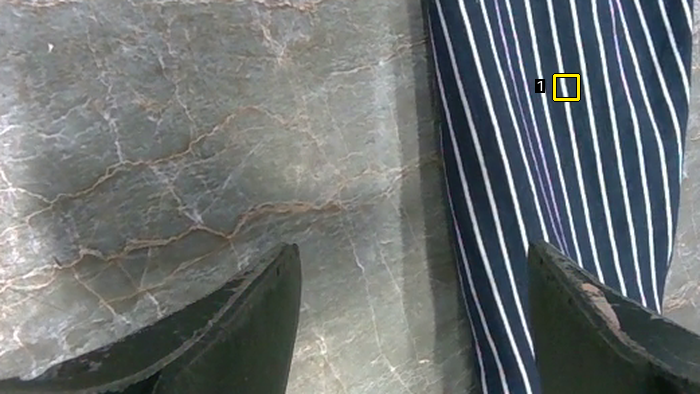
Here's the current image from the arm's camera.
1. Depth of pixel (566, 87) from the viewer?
around 18.7 centimeters
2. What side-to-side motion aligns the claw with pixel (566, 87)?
right by 5.0 centimeters
